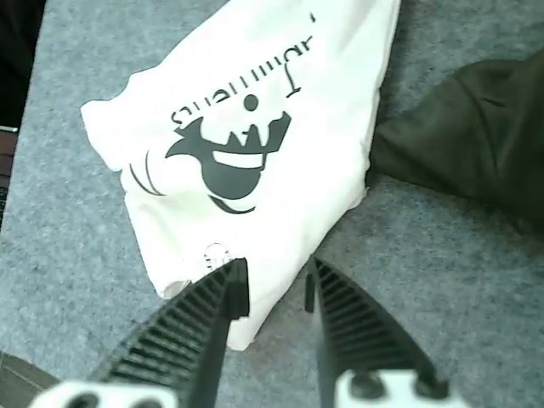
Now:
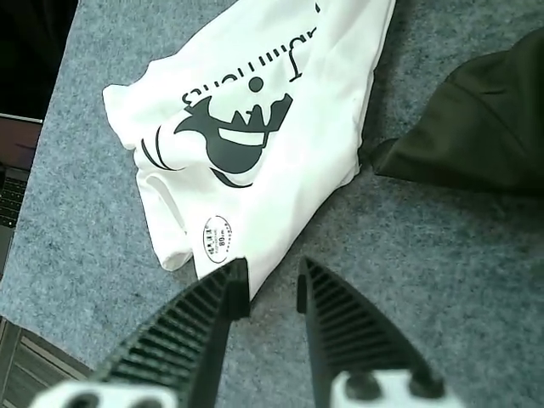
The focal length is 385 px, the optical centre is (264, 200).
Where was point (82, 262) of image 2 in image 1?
[71, 287]
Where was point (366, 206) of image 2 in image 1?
[374, 228]
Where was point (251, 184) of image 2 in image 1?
[251, 210]
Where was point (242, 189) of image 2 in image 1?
[242, 215]
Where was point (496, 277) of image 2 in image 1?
[513, 303]
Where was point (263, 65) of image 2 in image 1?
[257, 80]
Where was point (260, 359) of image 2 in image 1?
[268, 387]
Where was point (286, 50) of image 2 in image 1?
[281, 63]
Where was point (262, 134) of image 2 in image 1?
[260, 156]
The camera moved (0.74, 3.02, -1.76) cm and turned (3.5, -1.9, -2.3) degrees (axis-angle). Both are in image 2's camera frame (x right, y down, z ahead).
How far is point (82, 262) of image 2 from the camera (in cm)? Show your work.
Same point in image 1: (71, 287)
Lens distortion: small
Without the rotation = (71, 287) rotated by (-3.5, 1.9, 2.3) degrees = (80, 303)
Disparity in y = 303 − 262 = 41 px
Pixels from centre = 303 − 200 = 103 px
Depth = (focal length × move down − pixels from centre × move ahead) ÷ disparity = (385 × 3.02 − 103 × (-1.76)) ÷ 41 = (1162.7 − (-181.28)) ÷ 41 = 1343.98 ÷ 41 = 32.8 cm
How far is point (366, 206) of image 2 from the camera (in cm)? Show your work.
Same point in image 1: (374, 228)
Lens distortion: small
Without the rotation = (374, 228) rotated by (-3.5, 1.9, 2.3) degrees = (387, 257)
Disparity in y = 257 − 206 = 51 px
Pixels from centre = 257 − 200 = 57 px
Depth = (focal length × move down − pixels from centre × move ahead) ÷ disparity = (385 × 3.02 − 57 × (-1.76)) ÷ 51 = (1162.7 − (-100.32)) ÷ 51 = 1263.02 ÷ 51 = 24.8 cm
